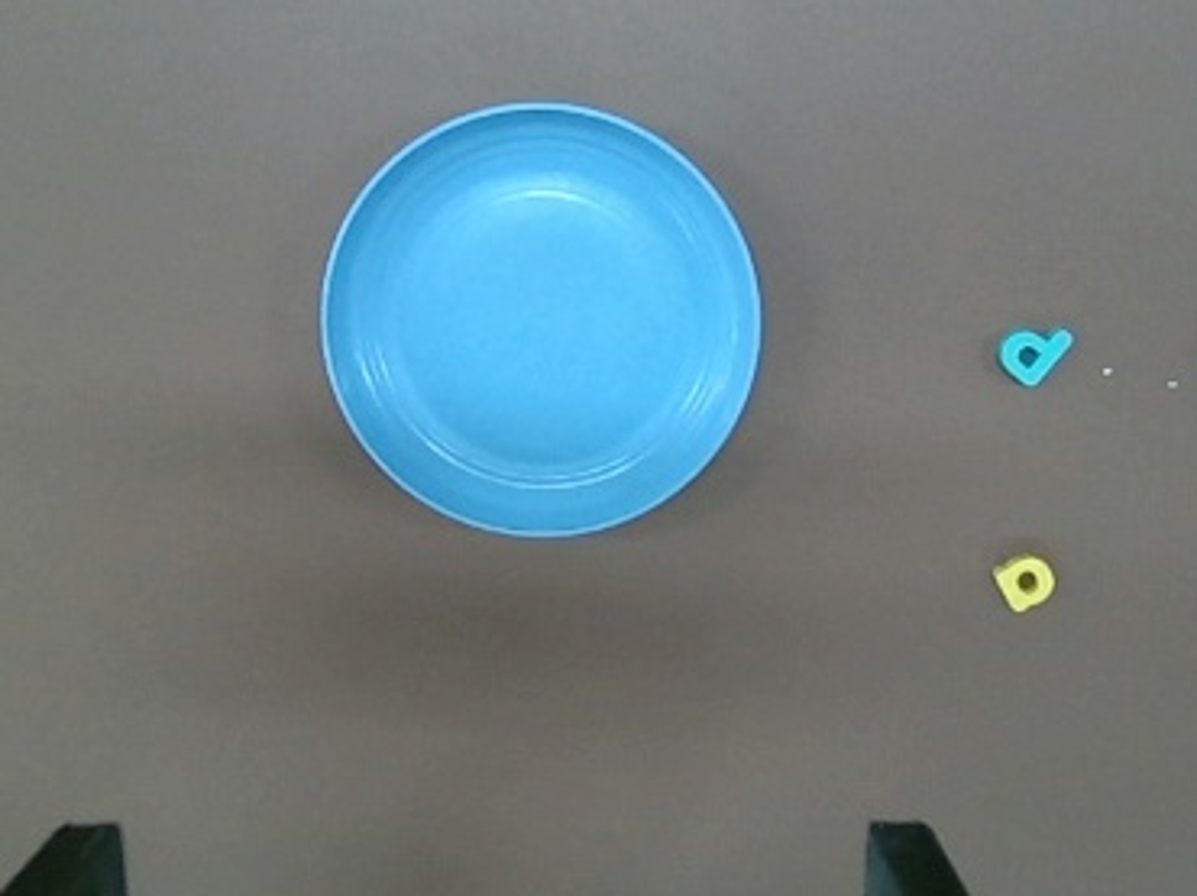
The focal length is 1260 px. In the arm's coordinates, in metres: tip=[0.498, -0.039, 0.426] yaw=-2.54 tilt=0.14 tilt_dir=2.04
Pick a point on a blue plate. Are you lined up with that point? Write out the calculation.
Blue plate: at (545, 315)
Where the gripper would land: (572, 305)
Gap right in the picture ≈ -0.012 m
Gap up in the picture ≈ -0.004 m
Picture right, in the arm's axes = (cos(yaw), sin(yaw)) = (cos(-2.54), sin(-2.54)) = (-0.824, -0.566)
Picture up, in the arm's axes = (-sin(yaw), cos(yaw)) = (0.566, -0.824)
Move = gap right * picture right + gap up * picture up = -0.012 * (-0.824, -0.566) + (-0.004) * (0.566, -0.824) = (0.008, 0.010) m
New position = tip + move = (0.498, -0.039) + (0.008, 0.010) = (0.506, -0.029) m
Length of the move = sqrt(0.008^2 + 0.010^2) = 0.013 m
Lined up (within 0.02 m)? 0.013 < 0.02, so yes
